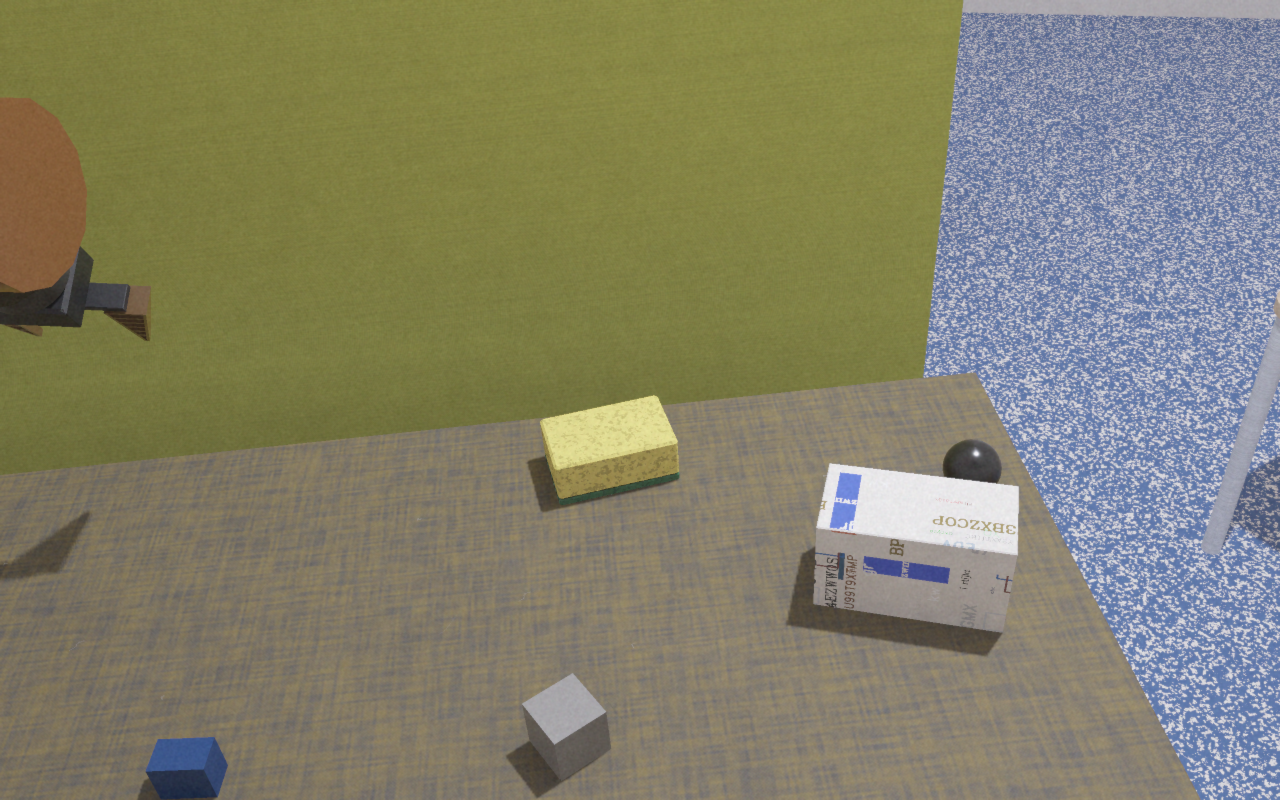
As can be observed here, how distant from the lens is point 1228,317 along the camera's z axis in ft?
7.449

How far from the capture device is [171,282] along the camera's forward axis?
3.473 feet

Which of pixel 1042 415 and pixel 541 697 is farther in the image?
pixel 1042 415

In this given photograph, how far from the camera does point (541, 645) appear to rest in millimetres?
792

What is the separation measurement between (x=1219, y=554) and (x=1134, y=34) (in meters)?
2.130

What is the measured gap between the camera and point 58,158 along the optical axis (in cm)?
65.4

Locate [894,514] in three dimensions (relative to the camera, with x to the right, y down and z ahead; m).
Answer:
(0.167, 0.075, 0.762)

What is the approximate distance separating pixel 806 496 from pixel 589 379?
34.3 centimetres

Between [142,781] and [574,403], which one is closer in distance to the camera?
[142,781]

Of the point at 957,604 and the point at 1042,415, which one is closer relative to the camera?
the point at 957,604

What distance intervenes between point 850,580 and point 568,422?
10.28 inches

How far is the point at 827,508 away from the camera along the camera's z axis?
771 millimetres

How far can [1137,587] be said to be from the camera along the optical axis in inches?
68.92

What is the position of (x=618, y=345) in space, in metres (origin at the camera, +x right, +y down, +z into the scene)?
(-0.021, -0.054, 1.145)

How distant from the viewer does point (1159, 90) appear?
3.083m

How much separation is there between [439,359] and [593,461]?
0.314 m

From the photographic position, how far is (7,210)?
2.020ft
